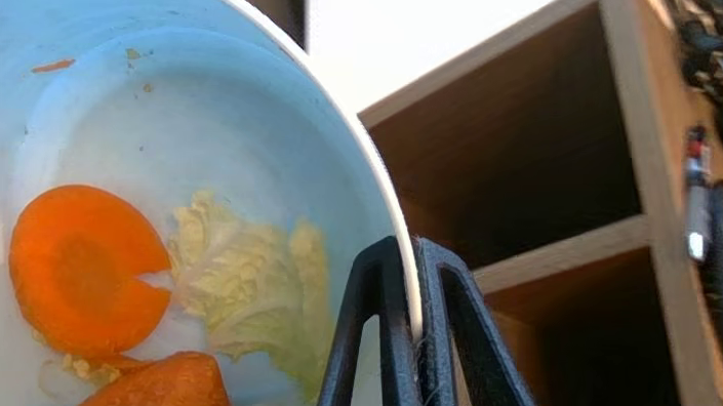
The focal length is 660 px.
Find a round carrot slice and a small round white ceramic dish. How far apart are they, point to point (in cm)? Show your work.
Round carrot slice: at (86, 243), depth ~ 15.6 cm
Small round white ceramic dish: at (53, 62), depth ~ 13.7 cm
Difference in the image plane ~ 3.7 cm
Depth difference = 15.6 - 13.7 = 1.9 cm
Straight-line distance = sqrt(difference in the image plane**2 + depth difference**2) = sqrt(3.7**2 + 1.9**2) = 4.2 cm
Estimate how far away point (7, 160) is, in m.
0.148
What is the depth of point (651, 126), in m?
0.379
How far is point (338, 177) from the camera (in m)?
0.134
